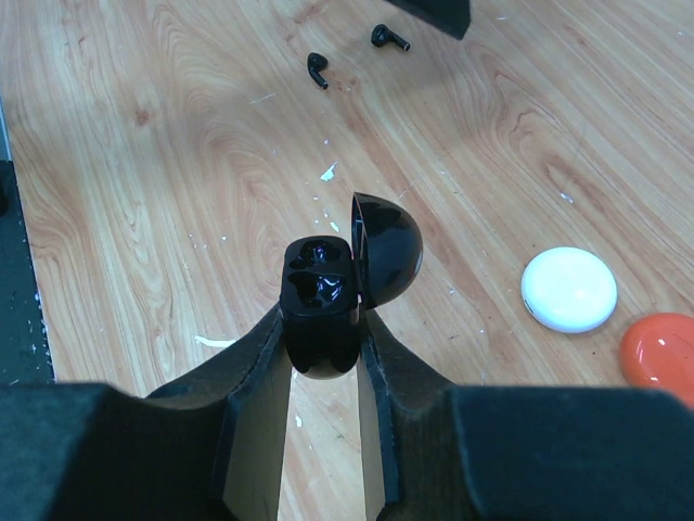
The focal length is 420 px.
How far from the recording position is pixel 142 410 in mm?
41

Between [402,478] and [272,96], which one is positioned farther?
[272,96]

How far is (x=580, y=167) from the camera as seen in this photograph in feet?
0.906

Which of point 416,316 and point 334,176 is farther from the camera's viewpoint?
point 334,176

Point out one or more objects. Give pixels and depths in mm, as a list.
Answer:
- white round case (569, 289): 230 mm
- black charging case (322, 284): 117 mm

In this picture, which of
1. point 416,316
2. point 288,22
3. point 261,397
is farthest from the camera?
point 288,22

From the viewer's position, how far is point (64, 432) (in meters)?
0.032

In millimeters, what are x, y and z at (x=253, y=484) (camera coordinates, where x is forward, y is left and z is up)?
(79, 17, -43)

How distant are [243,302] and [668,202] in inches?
10.85

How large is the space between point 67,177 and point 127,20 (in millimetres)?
174

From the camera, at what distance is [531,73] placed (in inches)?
12.18

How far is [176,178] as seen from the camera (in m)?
0.321

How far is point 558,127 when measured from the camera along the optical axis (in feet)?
0.949

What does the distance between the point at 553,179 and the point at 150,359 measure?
11.35 inches

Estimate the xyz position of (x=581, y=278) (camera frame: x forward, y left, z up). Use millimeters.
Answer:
(231, -131, -11)

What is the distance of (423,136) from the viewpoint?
30.3 cm

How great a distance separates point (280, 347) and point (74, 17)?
0.469 m

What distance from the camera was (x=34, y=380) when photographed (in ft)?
0.947
